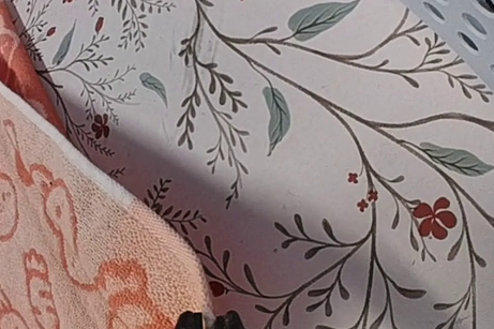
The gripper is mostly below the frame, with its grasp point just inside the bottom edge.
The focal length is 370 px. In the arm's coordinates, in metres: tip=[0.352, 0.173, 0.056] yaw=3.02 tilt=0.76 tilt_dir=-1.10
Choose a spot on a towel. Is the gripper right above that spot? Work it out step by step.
Towel: at (21, 206)
Where the gripper would land: (268, 286)
Offset right in the image ≈ -0.163 m
Offset up in the image ≈ 0.030 m
Image right, in the arm's axes = (cos(yaw), sin(yaw)) = (cos(3.02), sin(3.02)) = (-0.993, 0.121)
Image up, in the arm's axes = (-sin(yaw), cos(yaw)) = (-0.121, -0.993)
Move = offset right × image right + offset up × image up = -0.163 × (-0.993, 0.121) + 0.030 × (-0.121, -0.993) = (0.158, -0.050) m
Goal = tip + move = (0.352, 0.173) + (0.158, -0.050) = (0.510, 0.123) m
Distance to move = √(0.158² + (-0.050)²) = 0.166 m
Lined up (within 0.02 m)? 0.166 ≥ 0.02, so no
